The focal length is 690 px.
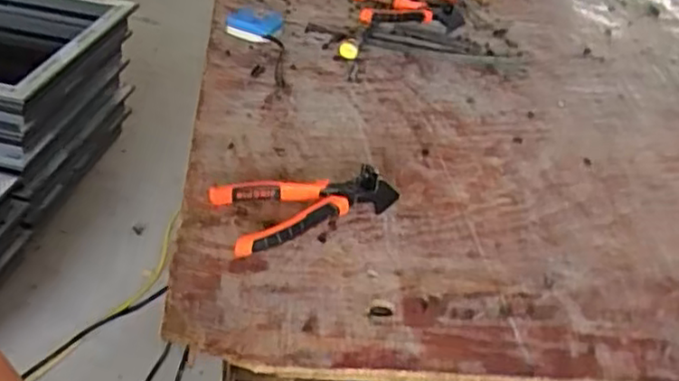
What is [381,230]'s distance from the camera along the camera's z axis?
0.652m

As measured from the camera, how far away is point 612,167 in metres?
0.798

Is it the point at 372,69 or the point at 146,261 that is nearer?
the point at 372,69

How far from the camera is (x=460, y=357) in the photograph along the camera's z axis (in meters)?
0.536

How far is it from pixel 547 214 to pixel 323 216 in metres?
0.234

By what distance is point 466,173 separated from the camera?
29.66 inches

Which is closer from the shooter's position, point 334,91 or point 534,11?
point 334,91

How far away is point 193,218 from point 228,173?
0.275 feet

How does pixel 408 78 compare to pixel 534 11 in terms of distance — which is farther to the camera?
pixel 534 11

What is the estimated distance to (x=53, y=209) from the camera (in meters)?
1.565

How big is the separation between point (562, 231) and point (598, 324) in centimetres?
12.0

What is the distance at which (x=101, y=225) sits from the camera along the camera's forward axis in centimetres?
173.2

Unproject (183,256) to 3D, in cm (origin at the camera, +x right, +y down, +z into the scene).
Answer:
(-13.3, 5.6, 57.5)

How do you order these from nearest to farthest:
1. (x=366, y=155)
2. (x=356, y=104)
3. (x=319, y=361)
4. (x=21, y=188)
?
(x=319, y=361)
(x=366, y=155)
(x=356, y=104)
(x=21, y=188)

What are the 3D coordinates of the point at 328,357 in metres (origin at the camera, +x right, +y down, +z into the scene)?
(-0.009, 0.124, 0.520)

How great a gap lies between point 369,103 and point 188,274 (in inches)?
14.92

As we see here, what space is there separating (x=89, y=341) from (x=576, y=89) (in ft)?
3.629

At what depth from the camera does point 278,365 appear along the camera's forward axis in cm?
50.8

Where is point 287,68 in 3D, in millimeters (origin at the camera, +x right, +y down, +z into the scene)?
(-70, -160, 896)

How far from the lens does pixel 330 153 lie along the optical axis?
749 millimetres

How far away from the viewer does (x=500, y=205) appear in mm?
708

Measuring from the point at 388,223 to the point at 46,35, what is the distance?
1347 millimetres

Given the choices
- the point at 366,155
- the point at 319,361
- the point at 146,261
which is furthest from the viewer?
the point at 146,261
